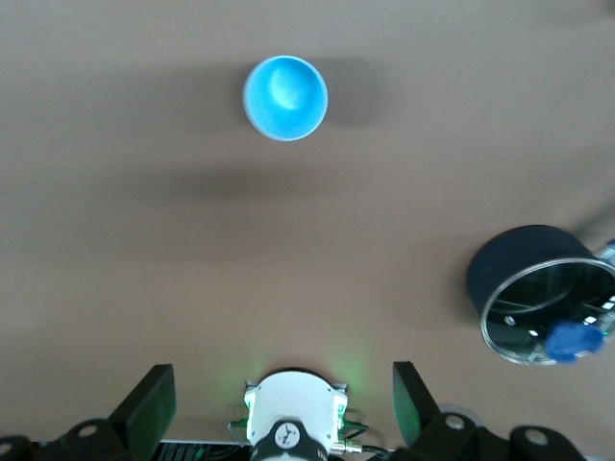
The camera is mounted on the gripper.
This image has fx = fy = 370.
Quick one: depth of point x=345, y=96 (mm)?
roughly 418 millimetres
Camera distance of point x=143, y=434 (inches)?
roughly 4.8 inches
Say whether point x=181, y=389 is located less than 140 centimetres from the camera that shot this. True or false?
true
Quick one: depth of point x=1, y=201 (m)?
roughly 0.511 metres
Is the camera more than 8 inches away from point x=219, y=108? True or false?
true
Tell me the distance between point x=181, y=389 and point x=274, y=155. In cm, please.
roughly 51.7 centimetres
